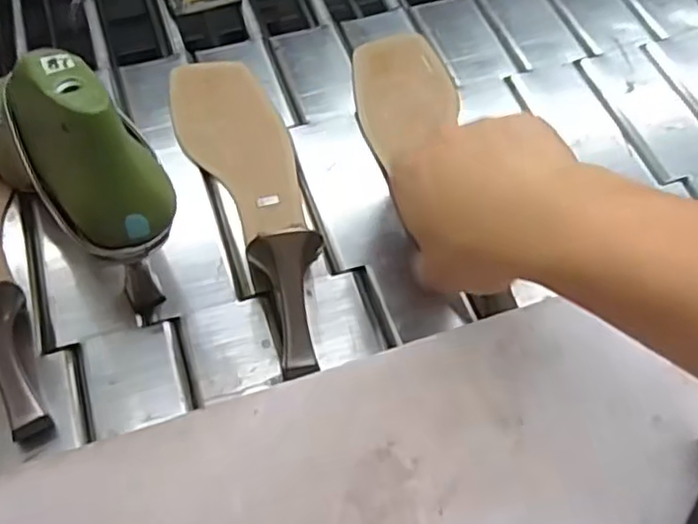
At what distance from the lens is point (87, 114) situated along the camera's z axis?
0.963 feet

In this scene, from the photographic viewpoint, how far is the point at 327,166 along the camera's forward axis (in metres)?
0.495

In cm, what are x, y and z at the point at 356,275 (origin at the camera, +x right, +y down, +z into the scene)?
(0.3, 0.8, 45.6)

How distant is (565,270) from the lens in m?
0.302

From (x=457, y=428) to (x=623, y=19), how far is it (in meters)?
0.421

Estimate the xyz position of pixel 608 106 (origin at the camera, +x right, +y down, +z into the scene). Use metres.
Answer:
(0.201, -0.124, 0.554)

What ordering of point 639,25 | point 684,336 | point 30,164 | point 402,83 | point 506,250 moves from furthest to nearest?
point 639,25 > point 402,83 > point 30,164 > point 506,250 > point 684,336

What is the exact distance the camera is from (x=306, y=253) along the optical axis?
1.313 ft

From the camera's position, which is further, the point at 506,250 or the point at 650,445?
the point at 650,445

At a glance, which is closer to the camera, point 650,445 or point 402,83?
point 650,445

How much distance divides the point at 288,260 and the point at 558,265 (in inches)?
6.13

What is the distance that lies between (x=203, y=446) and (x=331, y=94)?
0.296m

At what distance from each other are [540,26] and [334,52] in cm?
18.2

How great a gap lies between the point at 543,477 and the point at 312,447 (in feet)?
0.376

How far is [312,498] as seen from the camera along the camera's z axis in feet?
1.106

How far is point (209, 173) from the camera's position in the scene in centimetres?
47.5

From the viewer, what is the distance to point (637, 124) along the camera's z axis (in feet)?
1.803

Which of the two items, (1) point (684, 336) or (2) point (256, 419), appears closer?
(1) point (684, 336)

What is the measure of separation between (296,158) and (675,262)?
0.284 m

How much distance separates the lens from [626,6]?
0.612 meters

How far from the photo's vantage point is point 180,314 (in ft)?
1.398

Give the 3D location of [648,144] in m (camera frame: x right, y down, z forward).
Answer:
(0.224, -0.091, 0.540)

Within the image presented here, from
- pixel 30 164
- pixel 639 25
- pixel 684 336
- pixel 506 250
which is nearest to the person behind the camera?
pixel 684 336
